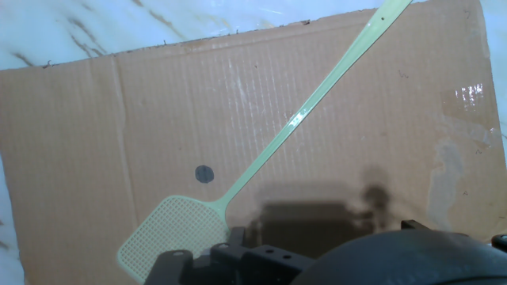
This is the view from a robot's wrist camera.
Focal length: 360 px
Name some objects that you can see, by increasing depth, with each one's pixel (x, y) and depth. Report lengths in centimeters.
brown cardboard sheet: [89, 149], 42.1 cm
dark gray round disc: [203, 173], 42.1 cm
green fly swatter: [179, 222], 42.3 cm

